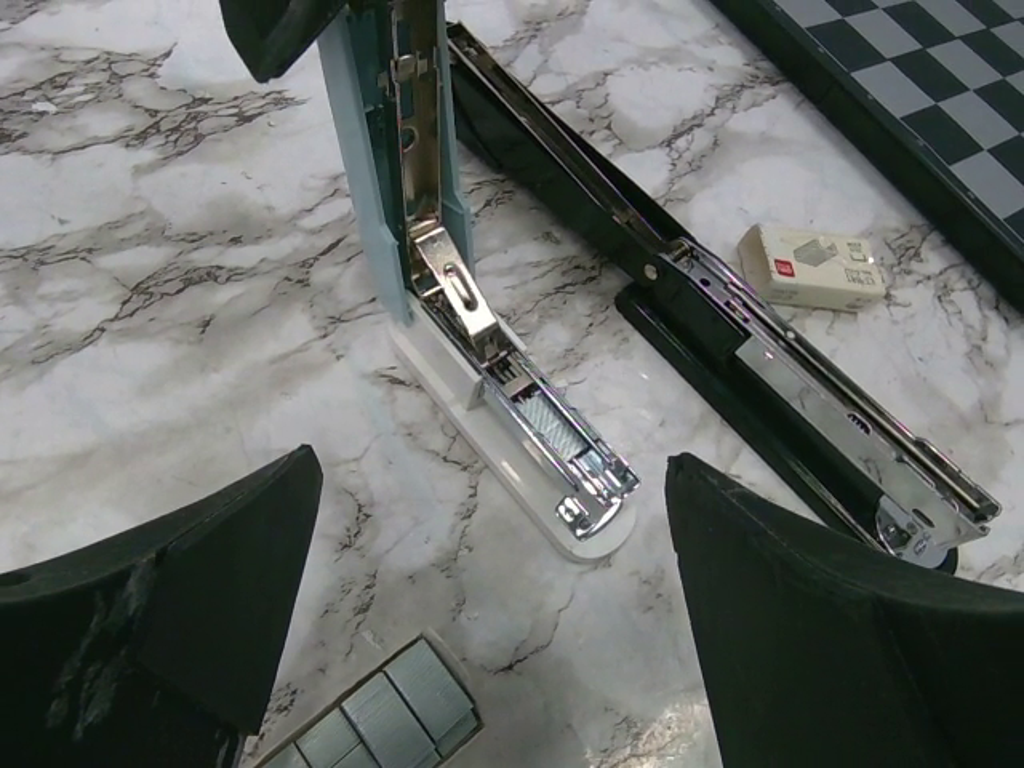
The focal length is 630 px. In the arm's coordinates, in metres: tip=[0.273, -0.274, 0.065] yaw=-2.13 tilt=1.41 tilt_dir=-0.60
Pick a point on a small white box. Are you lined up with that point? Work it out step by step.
Small white box: at (797, 268)
Going straight down, the gripper lands at: (458, 533)
Error right in the image ~ 0.130 m
Error up in the image ~ 0.112 m
Image right, in the arm's axes = (cos(yaw), sin(yaw)) = (cos(-2.13), sin(-2.13)) = (-0.531, -0.848)
Image up, in the arm's axes = (-sin(yaw), cos(yaw)) = (0.848, -0.531)
Move = error right * image right + error up * image up = 0.130 * (-0.531, -0.848) + 0.112 * (0.848, -0.531) = (0.026, -0.170) m
New position = tip + move = (0.273, -0.274) + (0.026, -0.170) = (0.299, -0.444) m
Length of the move = sqrt(0.026**2 + (-0.170)**2) = 0.172 m
Lined up (within 0.02 m)? 0.172 >= 0.02, so no
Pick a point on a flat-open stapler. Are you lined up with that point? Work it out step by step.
Flat-open stapler: at (876, 480)
Going straight down, the gripper lands at: (458, 533)
Error right in the image ~ 0.137 m
Error up in the image ~ 0.021 m
Image right, in the arm's axes = (cos(yaw), sin(yaw)) = (cos(-2.13), sin(-2.13)) = (-0.531, -0.848)
Image up, in the arm's axes = (-sin(yaw), cos(yaw)) = (0.848, -0.531)
Move = error right * image right + error up * image up = 0.137 * (-0.531, -0.848) + 0.021 * (0.848, -0.531) = (-0.055, -0.127) m
New position = tip + move = (0.273, -0.274) + (-0.055, -0.127) = (0.218, -0.401) m
Length of the move = sqrt((-0.055)**2 + (-0.127)**2) = 0.138 m
Lined up (within 0.02 m)? 0.138 >= 0.02, so no
